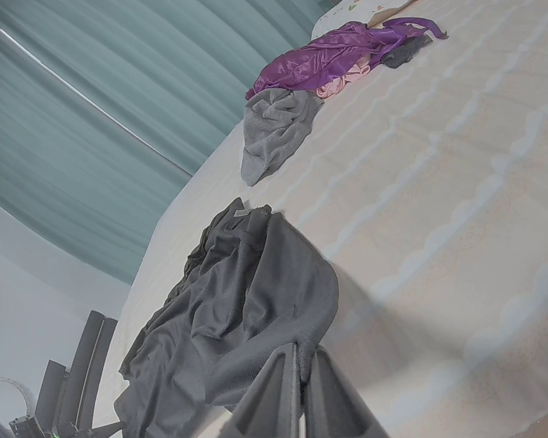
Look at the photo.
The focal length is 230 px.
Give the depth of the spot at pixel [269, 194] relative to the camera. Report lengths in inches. About 16.4in
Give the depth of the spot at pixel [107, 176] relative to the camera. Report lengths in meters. About 1.705m
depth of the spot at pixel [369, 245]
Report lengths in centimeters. About 19.7cm
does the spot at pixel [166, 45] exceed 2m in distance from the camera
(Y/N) N
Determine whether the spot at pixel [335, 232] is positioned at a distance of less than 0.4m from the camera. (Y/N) Y
